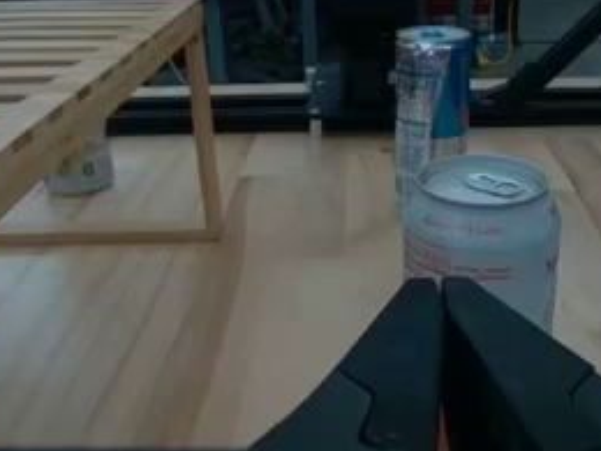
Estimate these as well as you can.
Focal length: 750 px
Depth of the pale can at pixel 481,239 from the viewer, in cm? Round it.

about 28 centimetres

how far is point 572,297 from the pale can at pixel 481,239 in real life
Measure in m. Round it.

about 0.20 metres

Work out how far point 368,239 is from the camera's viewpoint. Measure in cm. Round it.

about 54 centimetres

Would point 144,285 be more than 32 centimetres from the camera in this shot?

yes

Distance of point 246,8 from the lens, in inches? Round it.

about 142 inches

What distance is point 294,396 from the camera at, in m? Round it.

about 0.38 metres

